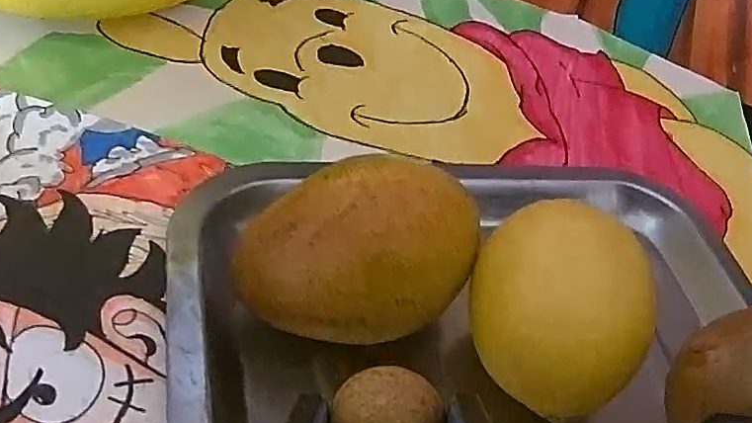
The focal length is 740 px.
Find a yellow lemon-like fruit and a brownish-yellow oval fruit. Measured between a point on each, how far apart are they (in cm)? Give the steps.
Yellow lemon-like fruit: pixel (563, 307), depth ≈ 18.7 cm
Brownish-yellow oval fruit: pixel (356, 248), depth ≈ 19.3 cm
Offset in the image plane ≈ 5.6 cm
Depth offset = 19.3 - 18.7 = 0.6 cm
Straight-line distance = √(offset in the image plane² + depth offset²) = √(5.6² + 0.6²) = 5.6 cm
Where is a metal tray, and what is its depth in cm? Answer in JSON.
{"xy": [193, 302], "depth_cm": 20.4}
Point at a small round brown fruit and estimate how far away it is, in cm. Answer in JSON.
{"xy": [385, 421], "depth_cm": 13.5}
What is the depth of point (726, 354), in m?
0.161
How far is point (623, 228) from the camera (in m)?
0.201
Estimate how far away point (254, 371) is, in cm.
20.6
